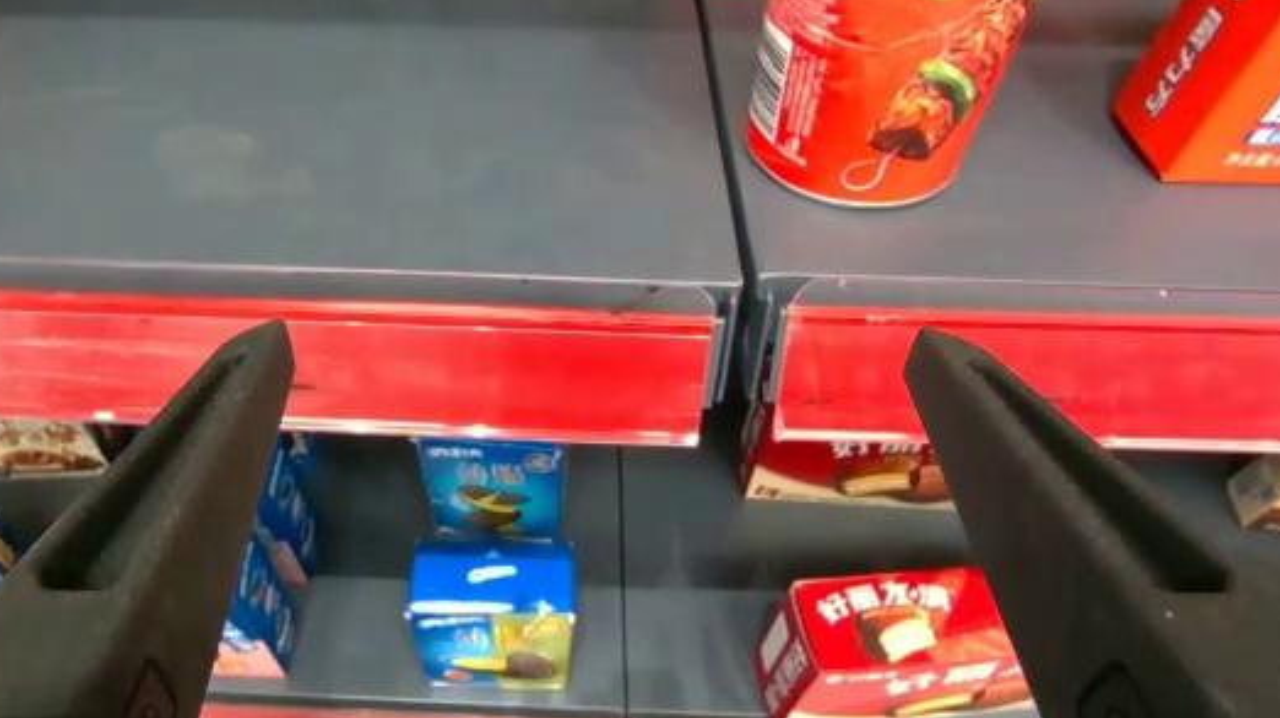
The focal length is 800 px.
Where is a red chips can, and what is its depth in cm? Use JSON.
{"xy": [898, 15], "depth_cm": 19.7}
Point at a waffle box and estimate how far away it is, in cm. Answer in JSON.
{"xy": [886, 648], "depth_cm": 45.9}
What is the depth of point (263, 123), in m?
0.268
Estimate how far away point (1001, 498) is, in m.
0.097
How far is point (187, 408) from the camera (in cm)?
9.7
